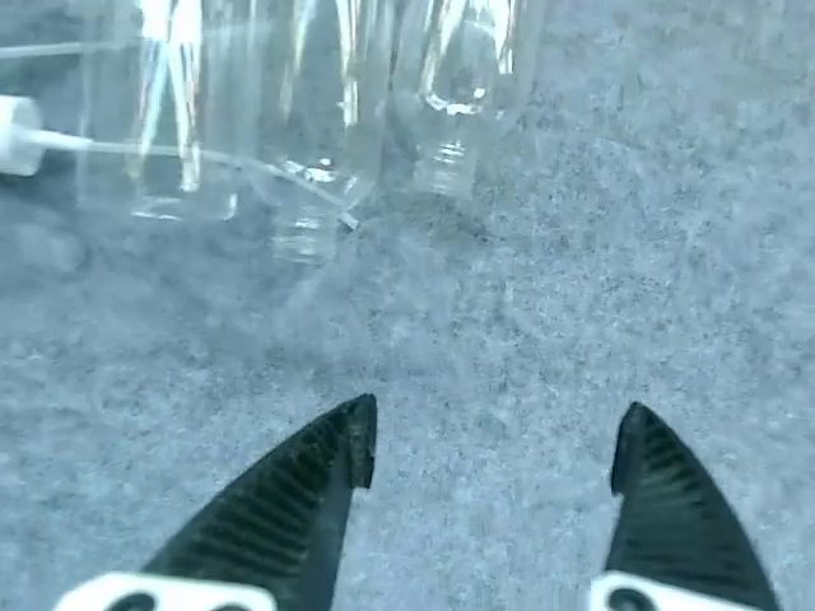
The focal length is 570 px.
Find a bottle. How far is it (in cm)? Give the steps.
Position in the image: (465, 56)
Edges: (392, 83), (525, 102)
Apparent span = sqrt((525 - 392)^2 + (102 - 83)^2) = 134 px
Actual span ≈ 4.6 cm
Depth = focal length * actual span / apparent span = 570 * 4.6 / 134 = 19.6 cm
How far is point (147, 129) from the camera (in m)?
0.190
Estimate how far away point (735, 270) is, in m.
0.213
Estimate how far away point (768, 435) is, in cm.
22.1
